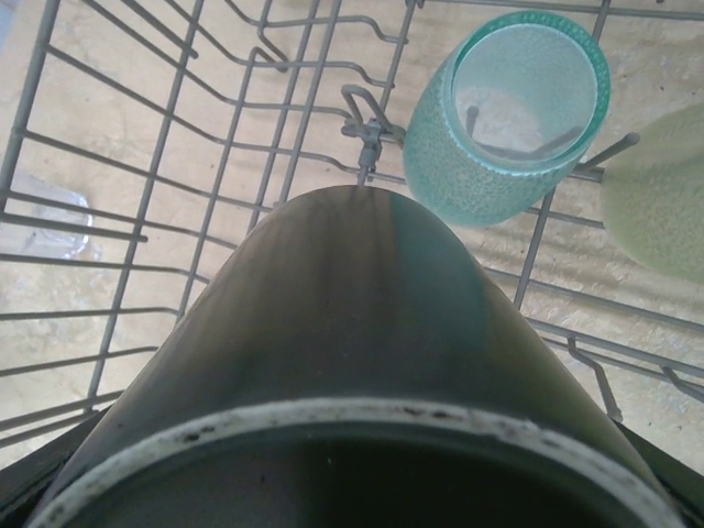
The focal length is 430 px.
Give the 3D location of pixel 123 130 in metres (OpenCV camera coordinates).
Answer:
(-0.202, -0.117, 0.384)

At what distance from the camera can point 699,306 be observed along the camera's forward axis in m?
0.241

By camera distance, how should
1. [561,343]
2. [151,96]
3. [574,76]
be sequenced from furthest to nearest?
[151,96] > [561,343] > [574,76]

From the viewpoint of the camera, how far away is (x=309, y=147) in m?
0.324

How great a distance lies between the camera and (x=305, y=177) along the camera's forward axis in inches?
12.69

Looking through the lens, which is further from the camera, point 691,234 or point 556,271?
point 556,271

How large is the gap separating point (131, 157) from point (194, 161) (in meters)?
0.067

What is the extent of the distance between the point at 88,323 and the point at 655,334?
42.3 cm

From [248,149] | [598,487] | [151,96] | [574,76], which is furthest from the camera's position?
[151,96]

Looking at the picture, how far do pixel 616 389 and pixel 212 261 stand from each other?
289 mm

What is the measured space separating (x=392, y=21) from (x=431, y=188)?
0.184 m

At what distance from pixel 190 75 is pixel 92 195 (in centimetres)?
18.3

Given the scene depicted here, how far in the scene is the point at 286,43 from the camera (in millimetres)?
341

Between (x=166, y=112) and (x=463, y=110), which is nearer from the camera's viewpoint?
(x=463, y=110)

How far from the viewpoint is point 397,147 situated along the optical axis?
30.3cm

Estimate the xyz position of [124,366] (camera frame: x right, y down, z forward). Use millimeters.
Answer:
(-187, 88, 359)

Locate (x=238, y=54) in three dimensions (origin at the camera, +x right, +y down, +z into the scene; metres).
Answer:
(-0.091, -0.170, 0.354)

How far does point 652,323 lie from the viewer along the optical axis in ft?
0.811

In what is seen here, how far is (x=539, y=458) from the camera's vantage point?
0.049 meters

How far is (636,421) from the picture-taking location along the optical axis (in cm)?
24.5

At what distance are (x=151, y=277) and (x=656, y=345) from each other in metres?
0.361

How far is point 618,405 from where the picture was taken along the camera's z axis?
0.248m

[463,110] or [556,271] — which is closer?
[463,110]
